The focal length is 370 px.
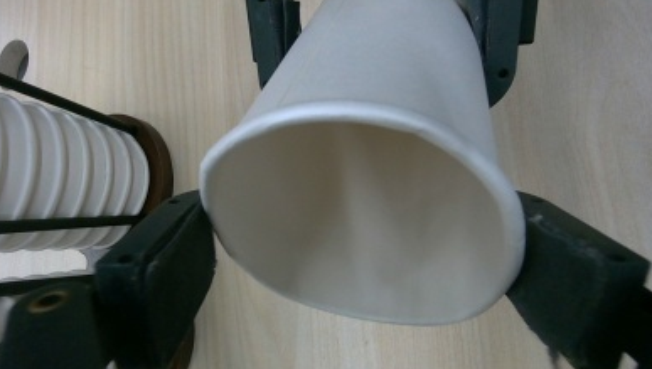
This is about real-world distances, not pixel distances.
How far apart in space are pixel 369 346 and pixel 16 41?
0.410 metres

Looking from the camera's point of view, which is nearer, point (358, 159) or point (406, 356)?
point (358, 159)

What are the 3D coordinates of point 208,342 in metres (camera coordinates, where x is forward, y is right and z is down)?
(0.228, -0.074, 0.099)

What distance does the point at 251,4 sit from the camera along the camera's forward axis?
11.6 cm

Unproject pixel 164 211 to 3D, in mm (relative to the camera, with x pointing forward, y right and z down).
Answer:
(81, -36, 6)

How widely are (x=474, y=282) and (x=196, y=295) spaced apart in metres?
0.062

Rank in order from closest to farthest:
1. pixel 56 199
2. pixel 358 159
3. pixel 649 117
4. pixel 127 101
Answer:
pixel 358 159
pixel 649 117
pixel 56 199
pixel 127 101

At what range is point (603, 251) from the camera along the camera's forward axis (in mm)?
59

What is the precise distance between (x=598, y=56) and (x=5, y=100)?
0.295 meters

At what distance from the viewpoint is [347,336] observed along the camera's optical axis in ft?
0.647

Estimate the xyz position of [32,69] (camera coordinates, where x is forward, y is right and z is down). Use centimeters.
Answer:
(32.3, -26.4, -10.3)

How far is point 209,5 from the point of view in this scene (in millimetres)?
258

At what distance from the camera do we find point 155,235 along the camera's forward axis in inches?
2.80

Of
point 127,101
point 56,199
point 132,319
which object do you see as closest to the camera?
point 132,319

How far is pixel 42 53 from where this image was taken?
321 millimetres

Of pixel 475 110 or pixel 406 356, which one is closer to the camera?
pixel 475 110

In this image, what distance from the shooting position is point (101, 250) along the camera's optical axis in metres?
0.252

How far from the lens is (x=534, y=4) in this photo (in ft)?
0.333

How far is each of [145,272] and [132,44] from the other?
27.9cm

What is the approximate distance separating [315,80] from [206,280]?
5.4cm

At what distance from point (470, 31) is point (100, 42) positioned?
306 millimetres

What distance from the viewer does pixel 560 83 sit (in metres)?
0.176

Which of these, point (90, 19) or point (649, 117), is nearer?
point (649, 117)
